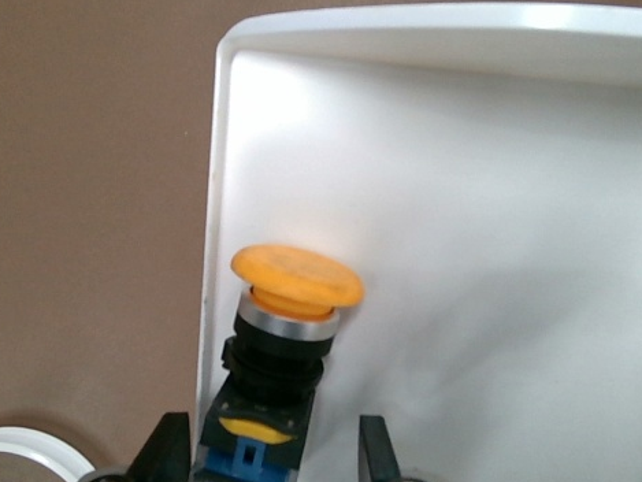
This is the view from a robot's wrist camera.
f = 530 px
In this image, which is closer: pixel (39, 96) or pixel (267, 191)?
pixel (267, 191)
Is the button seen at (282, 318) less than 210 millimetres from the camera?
yep
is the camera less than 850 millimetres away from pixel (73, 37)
yep
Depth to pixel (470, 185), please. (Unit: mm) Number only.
161
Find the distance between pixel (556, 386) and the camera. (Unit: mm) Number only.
177
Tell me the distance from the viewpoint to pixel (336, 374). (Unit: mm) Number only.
179
